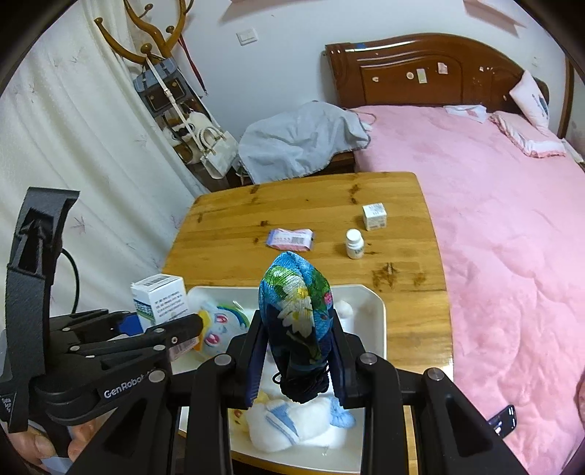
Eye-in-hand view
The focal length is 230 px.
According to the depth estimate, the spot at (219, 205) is 24.0 inches from the camera.
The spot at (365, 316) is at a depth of 13.1 inches.
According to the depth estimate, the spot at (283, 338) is 3.5 inches from the camera.
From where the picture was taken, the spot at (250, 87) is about 36.6 inches away.
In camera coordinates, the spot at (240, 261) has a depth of 18.6 inches.
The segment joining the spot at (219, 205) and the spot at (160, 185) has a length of 11.0 inches.
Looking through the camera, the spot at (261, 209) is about 21.4 inches away.
